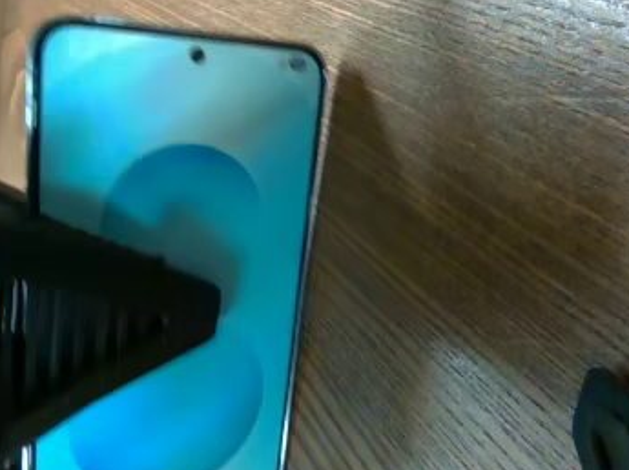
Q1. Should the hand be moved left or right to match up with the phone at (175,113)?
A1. Left.

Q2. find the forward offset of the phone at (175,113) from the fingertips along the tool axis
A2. Approximately 5.5 centimetres.

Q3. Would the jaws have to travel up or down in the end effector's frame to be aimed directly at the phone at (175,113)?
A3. Up.

